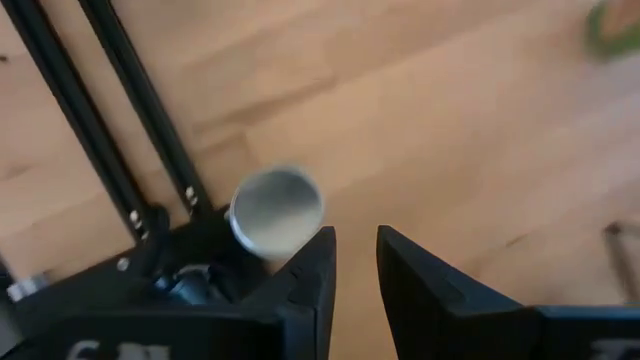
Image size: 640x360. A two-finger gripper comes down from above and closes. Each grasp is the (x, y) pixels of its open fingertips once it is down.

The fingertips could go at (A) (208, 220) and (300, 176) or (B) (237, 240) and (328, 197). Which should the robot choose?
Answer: B

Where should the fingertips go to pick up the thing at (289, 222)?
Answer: [[225, 202], [326, 206]]

